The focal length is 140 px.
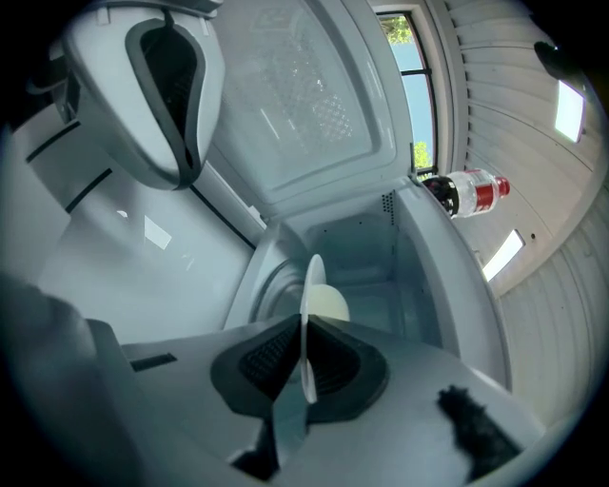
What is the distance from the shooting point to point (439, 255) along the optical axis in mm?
87

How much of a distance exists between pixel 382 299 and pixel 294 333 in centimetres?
29.1

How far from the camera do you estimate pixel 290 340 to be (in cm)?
9.0

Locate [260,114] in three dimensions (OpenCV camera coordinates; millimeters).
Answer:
(-50, -143, 124)

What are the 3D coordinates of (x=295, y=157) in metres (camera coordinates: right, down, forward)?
(-0.012, -0.106, 0.162)

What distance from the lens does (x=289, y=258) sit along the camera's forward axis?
23.0cm

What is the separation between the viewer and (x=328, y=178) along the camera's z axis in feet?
0.56

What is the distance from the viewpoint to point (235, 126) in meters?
0.13

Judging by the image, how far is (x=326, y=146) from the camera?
146 mm

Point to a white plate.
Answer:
(311, 283)

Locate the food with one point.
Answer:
[330, 305]

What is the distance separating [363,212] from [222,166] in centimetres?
20.9

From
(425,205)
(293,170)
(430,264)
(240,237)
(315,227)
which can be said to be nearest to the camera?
(430,264)

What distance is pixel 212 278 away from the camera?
0.502 feet

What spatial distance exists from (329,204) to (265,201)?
0.323 ft

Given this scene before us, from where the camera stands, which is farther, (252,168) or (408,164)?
(252,168)

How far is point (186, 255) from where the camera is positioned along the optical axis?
0.13 meters

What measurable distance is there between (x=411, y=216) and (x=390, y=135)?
0.09 metres

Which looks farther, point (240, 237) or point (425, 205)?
point (240, 237)
